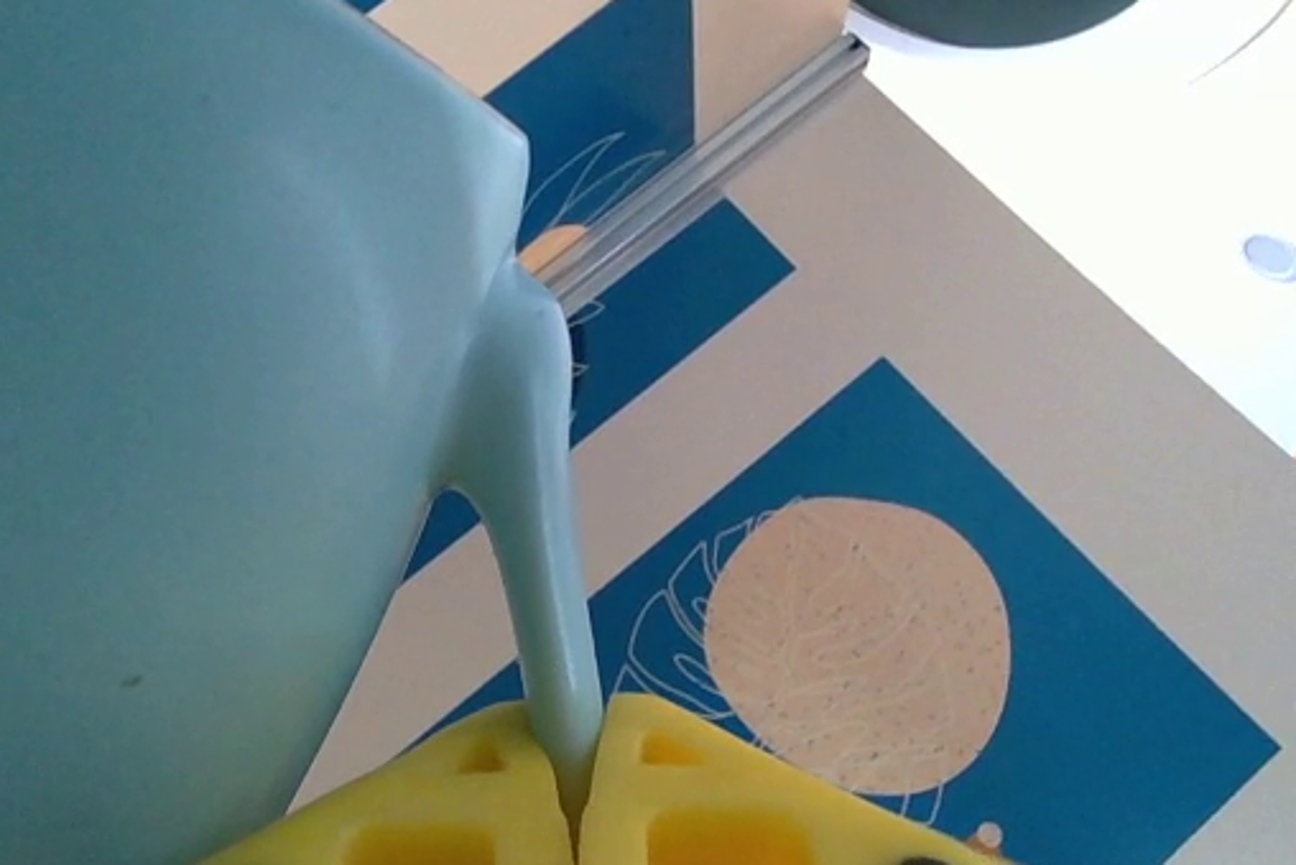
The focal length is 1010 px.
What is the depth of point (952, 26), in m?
2.271
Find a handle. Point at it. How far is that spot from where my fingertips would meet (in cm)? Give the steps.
Where the fingertips would meet: pixel (581, 757), depth ≈ 9.4 cm
Handle: pixel (508, 455), depth ≈ 8.6 cm
Ahead = object depth - fingertip depth = 8.6 - 9.4 = -0.8 cm
Right of the fingertips ≈ -0.6 cm
Down from the fingertips ≈ -2.9 cm
Distance = √(ahead² + right² + down²) = √((-0.8)² + (-0.6)² + (-2.9)²) = 3.1 cm
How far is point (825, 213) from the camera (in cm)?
92.7
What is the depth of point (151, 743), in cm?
7.8
